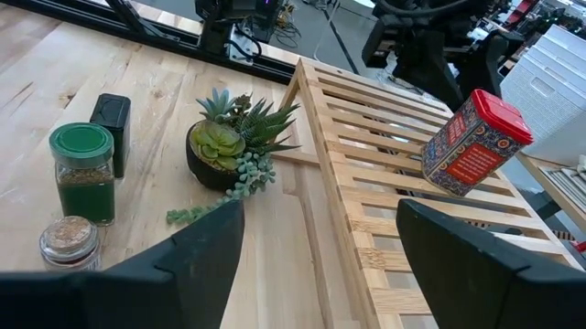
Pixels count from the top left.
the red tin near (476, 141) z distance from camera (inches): 9.5
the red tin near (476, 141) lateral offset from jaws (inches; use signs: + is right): 5.5
